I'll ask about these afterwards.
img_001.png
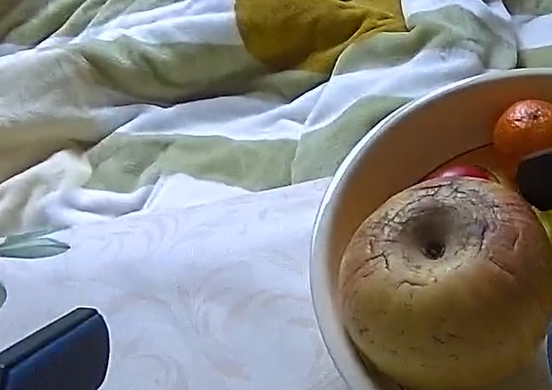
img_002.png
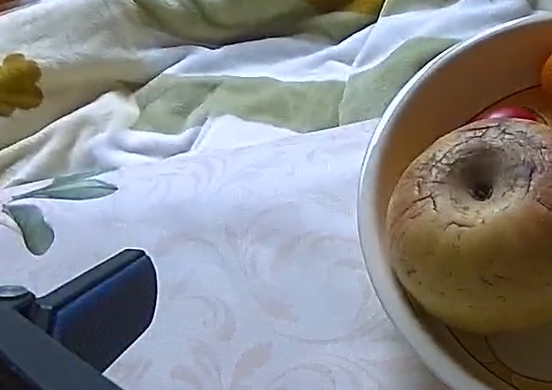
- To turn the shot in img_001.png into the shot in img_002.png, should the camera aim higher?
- No
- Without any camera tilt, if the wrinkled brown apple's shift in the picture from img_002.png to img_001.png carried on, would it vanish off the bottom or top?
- Bottom
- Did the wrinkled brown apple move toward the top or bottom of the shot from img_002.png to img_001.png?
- Bottom
